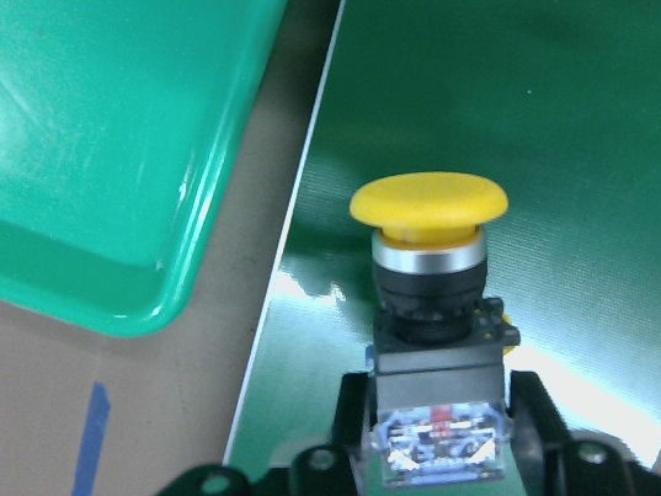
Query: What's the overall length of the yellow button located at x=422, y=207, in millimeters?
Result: 39
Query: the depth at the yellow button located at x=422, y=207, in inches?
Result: 5.4
